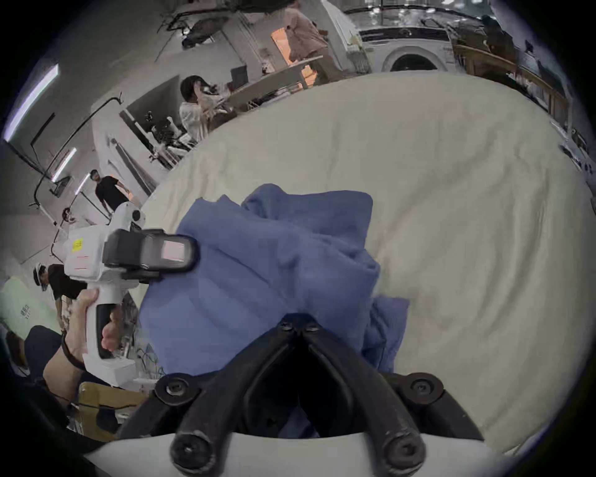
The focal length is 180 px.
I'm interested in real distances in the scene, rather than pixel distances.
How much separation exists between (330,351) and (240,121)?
102.4 centimetres

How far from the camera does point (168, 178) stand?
753 millimetres

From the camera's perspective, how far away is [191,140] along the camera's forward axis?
1664 millimetres

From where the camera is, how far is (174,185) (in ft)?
1.76

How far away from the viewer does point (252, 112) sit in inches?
33.35

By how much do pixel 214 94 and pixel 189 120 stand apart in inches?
13.53

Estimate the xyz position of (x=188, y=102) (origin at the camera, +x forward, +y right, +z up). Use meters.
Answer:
(1.160, -1.067, 1.338)

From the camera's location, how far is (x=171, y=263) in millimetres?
133

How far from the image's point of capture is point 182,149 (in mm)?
2260

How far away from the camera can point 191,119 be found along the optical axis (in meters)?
1.23

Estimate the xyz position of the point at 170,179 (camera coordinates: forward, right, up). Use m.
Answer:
(0.697, -0.635, 0.297)

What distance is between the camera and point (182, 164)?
30.37 inches

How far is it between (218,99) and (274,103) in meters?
0.96

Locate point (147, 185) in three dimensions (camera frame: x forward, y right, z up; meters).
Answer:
(2.790, -3.233, 1.142)

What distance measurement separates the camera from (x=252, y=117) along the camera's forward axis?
69.7cm
